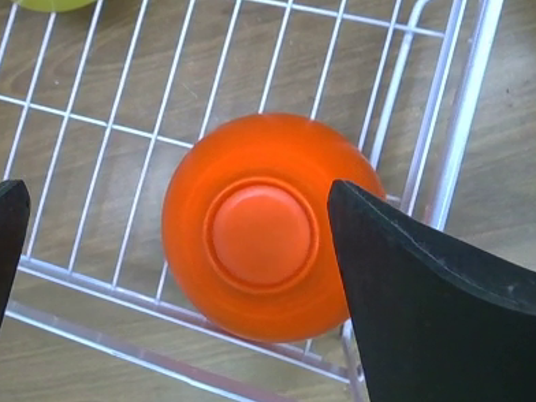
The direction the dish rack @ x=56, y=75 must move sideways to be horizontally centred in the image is right.
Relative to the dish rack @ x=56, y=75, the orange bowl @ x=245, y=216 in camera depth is closer.
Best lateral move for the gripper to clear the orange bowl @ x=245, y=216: left.
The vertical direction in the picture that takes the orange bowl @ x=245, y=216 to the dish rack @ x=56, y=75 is up.
